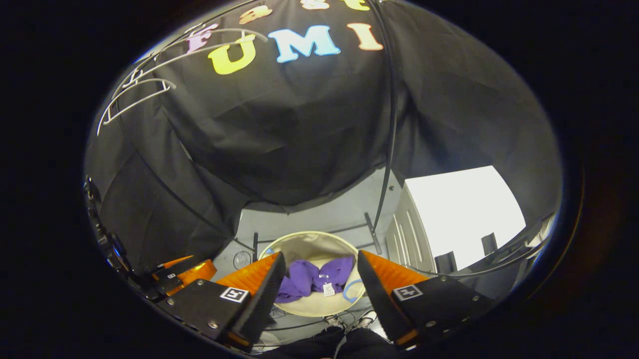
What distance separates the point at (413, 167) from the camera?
1.208 m

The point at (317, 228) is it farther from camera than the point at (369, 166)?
No

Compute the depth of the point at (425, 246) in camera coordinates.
0.355 m

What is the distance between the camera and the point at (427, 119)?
0.820 m

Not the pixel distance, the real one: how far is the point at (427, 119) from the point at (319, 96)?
0.739 m

